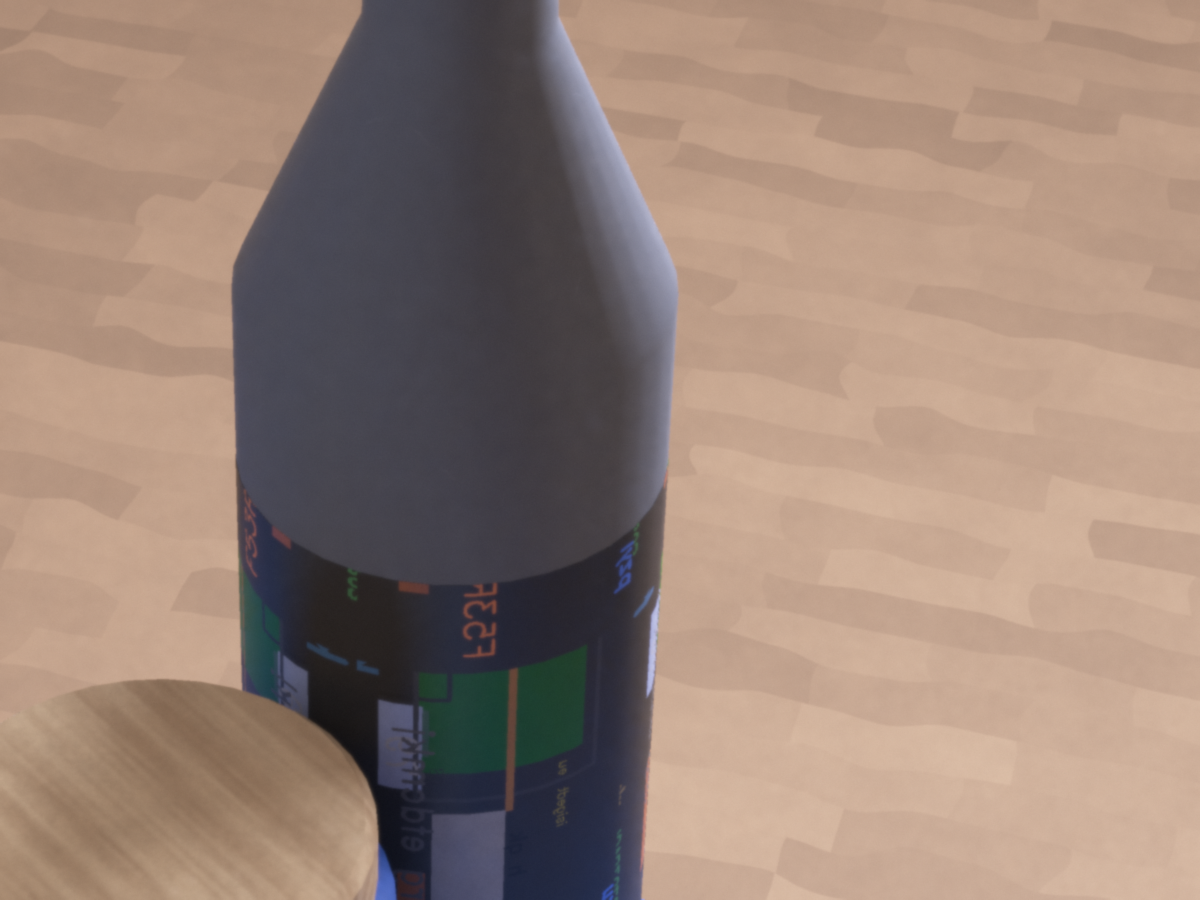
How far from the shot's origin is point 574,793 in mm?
653

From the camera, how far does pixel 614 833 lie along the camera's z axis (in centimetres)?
67.0

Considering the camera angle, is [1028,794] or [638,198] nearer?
[638,198]

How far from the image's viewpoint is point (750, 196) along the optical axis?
2419 millimetres

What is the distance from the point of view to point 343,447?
0.601 m

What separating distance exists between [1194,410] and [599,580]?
166.2 centimetres

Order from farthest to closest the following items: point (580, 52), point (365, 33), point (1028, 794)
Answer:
point (580, 52) > point (1028, 794) > point (365, 33)

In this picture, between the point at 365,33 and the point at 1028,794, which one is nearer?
the point at 365,33

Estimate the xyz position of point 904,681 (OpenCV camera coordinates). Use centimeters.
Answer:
(16.9, 12.9, 203.3)

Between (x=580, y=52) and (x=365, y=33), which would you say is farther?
(x=580, y=52)

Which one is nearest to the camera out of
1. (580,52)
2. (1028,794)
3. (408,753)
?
(408,753)

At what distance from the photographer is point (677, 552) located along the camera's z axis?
83.32 inches

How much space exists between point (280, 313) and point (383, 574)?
48 mm

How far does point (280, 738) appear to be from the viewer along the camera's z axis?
627 millimetres

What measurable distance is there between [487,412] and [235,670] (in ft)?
4.736

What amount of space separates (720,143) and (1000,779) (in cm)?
64.4

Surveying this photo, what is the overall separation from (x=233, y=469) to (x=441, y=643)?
155.3 cm

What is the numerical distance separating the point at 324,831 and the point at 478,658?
0.132 feet

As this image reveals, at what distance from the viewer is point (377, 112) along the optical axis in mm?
584

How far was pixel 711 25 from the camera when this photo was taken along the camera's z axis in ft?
8.509

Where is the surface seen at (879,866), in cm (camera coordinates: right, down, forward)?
(14.6, 21.8, 191.3)

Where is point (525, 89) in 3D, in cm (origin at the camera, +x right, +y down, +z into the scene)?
(-1.2, -5.7, 58.3)

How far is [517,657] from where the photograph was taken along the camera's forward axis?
626mm
